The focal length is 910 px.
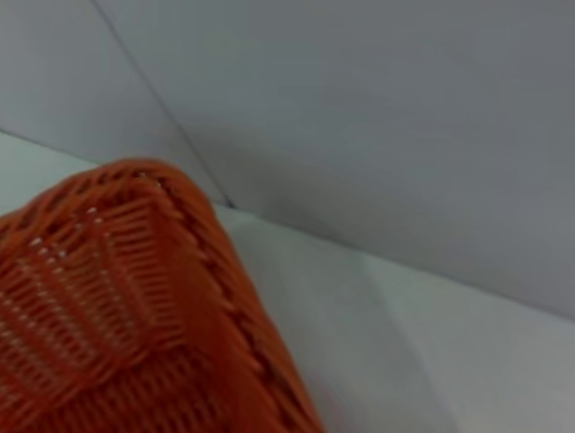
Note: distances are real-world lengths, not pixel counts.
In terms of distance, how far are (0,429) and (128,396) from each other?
0.204ft

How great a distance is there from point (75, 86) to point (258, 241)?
4.38 inches

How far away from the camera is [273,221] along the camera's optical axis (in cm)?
42.8

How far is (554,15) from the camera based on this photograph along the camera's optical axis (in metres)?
0.217

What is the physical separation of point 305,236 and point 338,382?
2.82 inches

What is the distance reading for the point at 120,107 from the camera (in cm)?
39.4

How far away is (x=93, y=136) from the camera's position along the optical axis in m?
0.445

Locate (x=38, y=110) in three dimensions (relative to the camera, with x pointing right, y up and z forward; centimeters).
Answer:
(-12.5, 5.3, 45.2)

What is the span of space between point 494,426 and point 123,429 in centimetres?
15.8

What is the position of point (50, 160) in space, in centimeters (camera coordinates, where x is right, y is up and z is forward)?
(-13.1, 3.1, 49.6)

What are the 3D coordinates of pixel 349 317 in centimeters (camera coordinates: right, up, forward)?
(2.7, -4.4, 39.9)

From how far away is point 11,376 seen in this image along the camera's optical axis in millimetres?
397

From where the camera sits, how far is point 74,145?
18.51 inches

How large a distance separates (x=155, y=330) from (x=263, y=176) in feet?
0.286

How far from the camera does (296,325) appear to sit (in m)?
0.405

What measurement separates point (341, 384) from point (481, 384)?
0.186 ft

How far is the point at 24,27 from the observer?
0.371 meters

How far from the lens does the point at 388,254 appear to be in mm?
400
